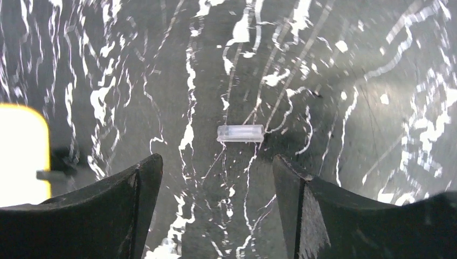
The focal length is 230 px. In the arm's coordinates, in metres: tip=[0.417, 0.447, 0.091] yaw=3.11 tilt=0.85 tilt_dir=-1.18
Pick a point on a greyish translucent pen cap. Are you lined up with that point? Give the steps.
Greyish translucent pen cap: pixel (232, 133)
Spot straight below the gripper: (250, 143)
Offset right in the picture ≈ -0.015 m
Offset up in the picture ≈ 0.010 m
Picture right, in the arm's axes = (cos(yaw), sin(yaw)) = (cos(3.11), sin(3.11)) = (-1.000, 0.032)
Picture up, in the arm's axes = (-sin(yaw), cos(yaw)) = (-0.032, -1.000)
Move = offset right × picture right + offset up × picture up = -0.015 × (-1.000, 0.032) + 0.010 × (-0.032, -1.000) = (0.015, -0.010) m
New position = tip + move = (0.417, 0.447) + (0.015, -0.010) = (0.432, 0.437) m
Distance to move = √(0.015² + (-0.010)²) = 0.018 m
Lined up (within 0.02 m)? 0.018 < 0.02, so yes
